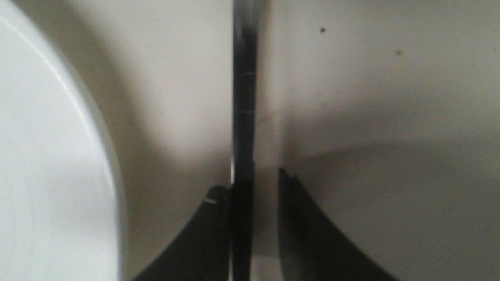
does the tool need to go right to center on the round white plate at (x=52, y=212)
No.
Can you tell how far the round white plate at (x=52, y=212) is from the camera (mm)? A rough figure will do. Don't use digits.
One hundred thirty-three millimetres.
